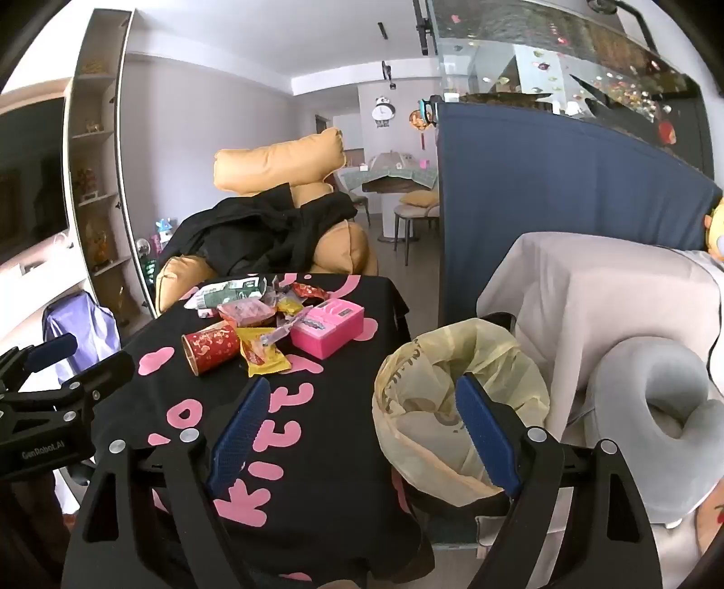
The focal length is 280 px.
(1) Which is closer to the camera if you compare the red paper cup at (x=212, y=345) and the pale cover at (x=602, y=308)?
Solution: pale cover
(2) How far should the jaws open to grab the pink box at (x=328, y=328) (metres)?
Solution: 0.082
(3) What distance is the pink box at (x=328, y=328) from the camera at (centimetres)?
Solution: 42.1
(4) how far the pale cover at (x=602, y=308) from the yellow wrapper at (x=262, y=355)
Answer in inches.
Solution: 20.1
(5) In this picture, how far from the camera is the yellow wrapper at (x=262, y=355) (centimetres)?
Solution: 41.5
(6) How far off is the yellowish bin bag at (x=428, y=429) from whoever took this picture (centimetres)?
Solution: 26.0
